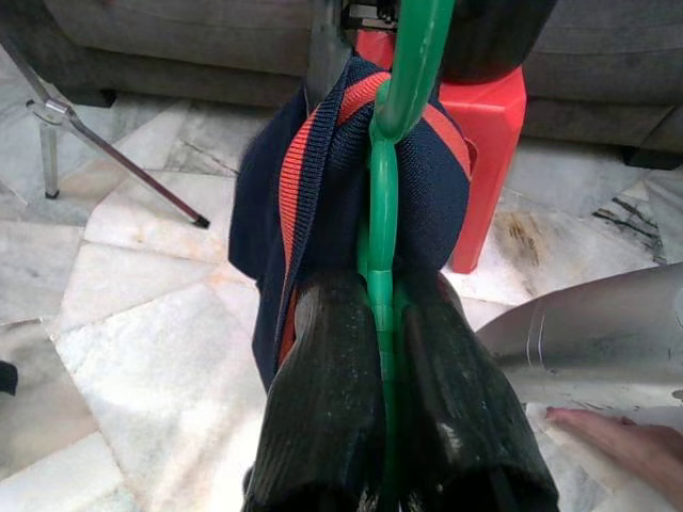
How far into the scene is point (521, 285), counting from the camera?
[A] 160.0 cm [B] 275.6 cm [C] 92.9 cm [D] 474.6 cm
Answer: C
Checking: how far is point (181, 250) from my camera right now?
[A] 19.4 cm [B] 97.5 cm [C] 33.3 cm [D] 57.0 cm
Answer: B
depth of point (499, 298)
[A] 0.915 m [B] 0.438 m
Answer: A
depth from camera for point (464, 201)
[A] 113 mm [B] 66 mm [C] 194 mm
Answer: A
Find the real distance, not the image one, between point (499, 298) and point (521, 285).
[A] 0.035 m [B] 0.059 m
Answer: B
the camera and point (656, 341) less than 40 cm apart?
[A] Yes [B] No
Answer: A
